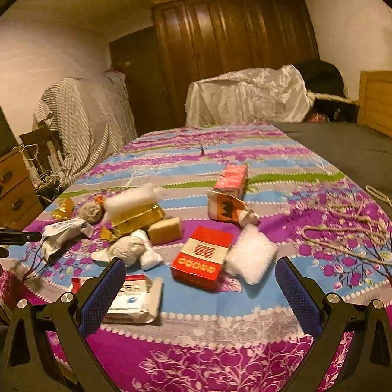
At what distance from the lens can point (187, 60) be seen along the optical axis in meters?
1.705

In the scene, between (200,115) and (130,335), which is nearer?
(130,335)

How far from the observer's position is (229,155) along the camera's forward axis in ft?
2.036

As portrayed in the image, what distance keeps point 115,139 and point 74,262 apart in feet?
5.687

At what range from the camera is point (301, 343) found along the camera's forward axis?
11.0cm

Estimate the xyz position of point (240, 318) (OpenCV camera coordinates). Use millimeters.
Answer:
(45, 124, 154)

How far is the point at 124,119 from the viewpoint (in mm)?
2081

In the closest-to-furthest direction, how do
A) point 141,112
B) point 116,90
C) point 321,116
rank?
point 321,116 → point 116,90 → point 141,112

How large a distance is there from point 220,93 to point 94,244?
60.54 inches

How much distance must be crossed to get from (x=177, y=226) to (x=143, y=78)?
2.772 m

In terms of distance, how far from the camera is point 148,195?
30.1 centimetres

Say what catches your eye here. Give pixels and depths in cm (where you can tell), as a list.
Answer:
- white bubble-wrap wad (250,256): 21.1 cm
- pink carton (231,188): 35.4 cm
- gold foil wrapper (135,216): 29.3 cm
- crumpled grey paper ball (128,249): 23.7 cm
- tan cardboard block (166,231): 28.2 cm
- beige tangled cord (360,230)

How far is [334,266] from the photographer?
0.190 m

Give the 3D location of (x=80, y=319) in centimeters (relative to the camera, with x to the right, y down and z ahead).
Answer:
(-5.2, 5.3, 5.6)

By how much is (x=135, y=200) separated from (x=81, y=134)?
142.7cm

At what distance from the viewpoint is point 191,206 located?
1.227 ft

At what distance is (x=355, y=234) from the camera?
0.227 metres

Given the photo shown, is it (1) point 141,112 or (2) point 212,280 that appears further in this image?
(1) point 141,112
